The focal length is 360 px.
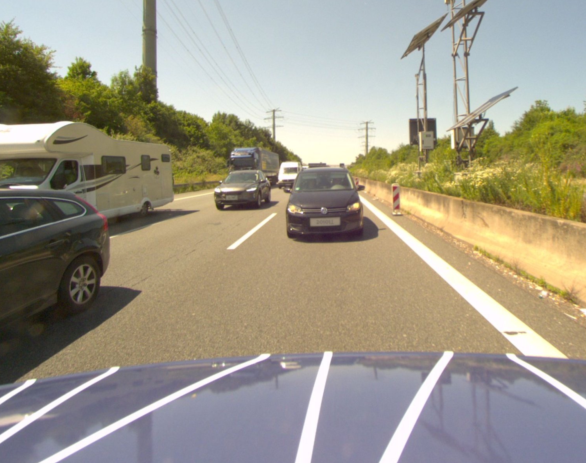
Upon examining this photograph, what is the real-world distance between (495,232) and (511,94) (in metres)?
4.05

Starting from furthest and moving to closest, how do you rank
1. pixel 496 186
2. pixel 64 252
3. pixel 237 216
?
pixel 237 216, pixel 496 186, pixel 64 252

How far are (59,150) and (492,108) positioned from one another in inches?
423

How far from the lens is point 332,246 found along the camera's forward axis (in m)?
7.88

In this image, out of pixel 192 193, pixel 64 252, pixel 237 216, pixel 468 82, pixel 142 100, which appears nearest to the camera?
pixel 64 252

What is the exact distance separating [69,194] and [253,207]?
780 centimetres

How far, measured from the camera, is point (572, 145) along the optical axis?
35462mm

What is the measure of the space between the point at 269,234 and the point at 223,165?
49.1 meters

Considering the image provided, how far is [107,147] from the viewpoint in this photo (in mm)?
11292

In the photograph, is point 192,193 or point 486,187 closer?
point 486,187

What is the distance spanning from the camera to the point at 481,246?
19.8 feet

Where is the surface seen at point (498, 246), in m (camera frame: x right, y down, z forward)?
(3.33, 0.25, 5.53)

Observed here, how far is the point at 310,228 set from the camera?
7.16m

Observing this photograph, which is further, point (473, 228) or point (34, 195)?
point (34, 195)

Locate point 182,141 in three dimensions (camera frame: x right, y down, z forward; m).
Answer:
(-16.00, -13.34, 52.83)

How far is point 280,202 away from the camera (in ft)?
63.0

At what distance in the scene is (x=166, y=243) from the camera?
30.2ft

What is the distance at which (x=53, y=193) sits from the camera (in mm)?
9599

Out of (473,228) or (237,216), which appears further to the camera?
(237,216)

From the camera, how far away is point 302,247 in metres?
7.89

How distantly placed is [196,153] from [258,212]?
133 ft

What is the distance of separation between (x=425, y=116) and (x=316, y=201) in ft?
28.2

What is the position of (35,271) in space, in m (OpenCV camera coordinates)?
(-2.44, 0.34, 3.80)
